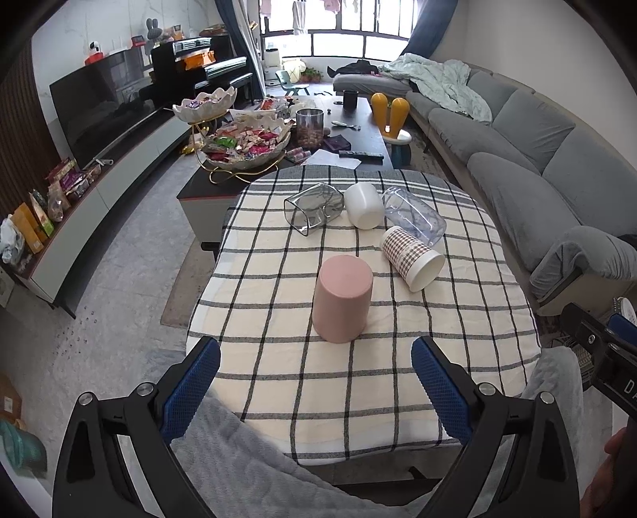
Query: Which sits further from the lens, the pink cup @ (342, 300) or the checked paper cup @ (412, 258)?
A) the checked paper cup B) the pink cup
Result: A) the checked paper cup
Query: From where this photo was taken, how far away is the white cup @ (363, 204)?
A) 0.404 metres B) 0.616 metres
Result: A) 0.404 metres
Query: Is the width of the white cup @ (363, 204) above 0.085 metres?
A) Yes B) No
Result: B) No
